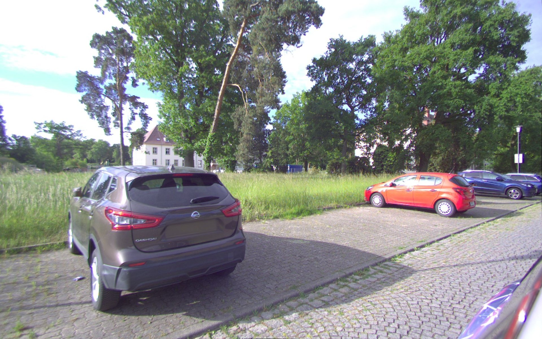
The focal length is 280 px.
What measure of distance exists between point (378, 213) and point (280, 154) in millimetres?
49221

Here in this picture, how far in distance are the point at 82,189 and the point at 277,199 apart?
630 cm

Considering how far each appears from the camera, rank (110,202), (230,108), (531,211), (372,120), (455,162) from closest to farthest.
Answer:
(110,202)
(531,211)
(230,108)
(372,120)
(455,162)

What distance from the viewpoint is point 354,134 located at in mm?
35554

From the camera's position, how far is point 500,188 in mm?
16559

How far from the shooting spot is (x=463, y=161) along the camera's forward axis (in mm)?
50787

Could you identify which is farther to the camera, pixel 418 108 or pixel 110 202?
pixel 418 108

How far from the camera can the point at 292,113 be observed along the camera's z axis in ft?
199

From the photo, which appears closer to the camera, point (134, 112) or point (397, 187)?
point (397, 187)

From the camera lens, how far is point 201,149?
30.0 metres

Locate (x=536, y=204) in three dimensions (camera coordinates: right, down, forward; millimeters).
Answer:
(12514, 1732, 13022)

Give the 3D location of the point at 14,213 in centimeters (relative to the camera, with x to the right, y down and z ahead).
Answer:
(-525, 94, 583)

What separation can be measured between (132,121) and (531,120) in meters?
72.7

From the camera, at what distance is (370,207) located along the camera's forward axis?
11.3m

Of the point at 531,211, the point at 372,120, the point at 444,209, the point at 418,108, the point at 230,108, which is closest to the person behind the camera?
the point at 444,209

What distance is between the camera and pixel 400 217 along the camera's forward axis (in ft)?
29.7

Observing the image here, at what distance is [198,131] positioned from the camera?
3236cm

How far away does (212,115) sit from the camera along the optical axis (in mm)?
29403

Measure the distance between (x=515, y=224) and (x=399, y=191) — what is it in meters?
3.50

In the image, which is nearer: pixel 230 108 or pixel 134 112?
pixel 230 108

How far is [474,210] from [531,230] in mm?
3967

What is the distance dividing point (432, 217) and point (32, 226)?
1092cm

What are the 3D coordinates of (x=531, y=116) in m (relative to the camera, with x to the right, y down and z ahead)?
(52.20, -9.45, 55.39)
